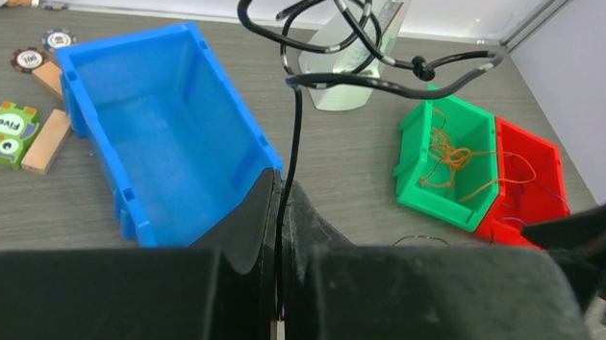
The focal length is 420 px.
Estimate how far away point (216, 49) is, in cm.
62.0
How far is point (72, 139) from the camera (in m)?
0.477
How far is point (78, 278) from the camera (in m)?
0.033
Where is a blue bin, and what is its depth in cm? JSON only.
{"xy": [185, 153], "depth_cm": 51.3}
